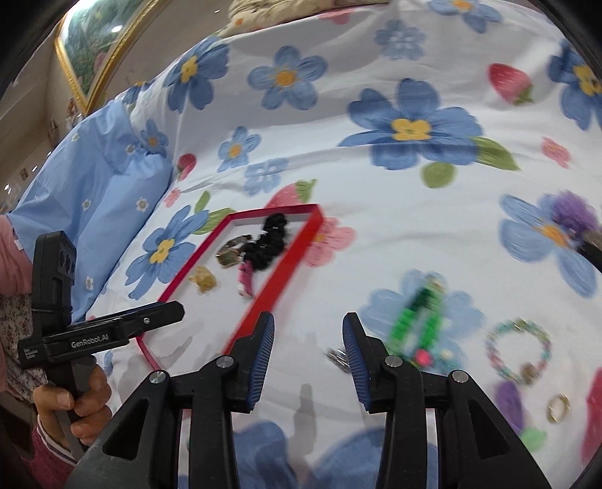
Q: Do you have the tray in sight? Answer in JSON.
A: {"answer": true}
Q: Let me know the depth of the spot at pixel (471, 260). (Unit: inches) Roughly is fine. Answer in JSON.
A: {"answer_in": 7}
Q: I want to know how far the spot at pixel (140, 367) is from the spot at pixel (452, 255). (Unit: inches) Roughly is fine. Answer in JSON.
A: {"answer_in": 16}
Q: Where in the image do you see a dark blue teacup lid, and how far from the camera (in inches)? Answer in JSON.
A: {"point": null, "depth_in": null}
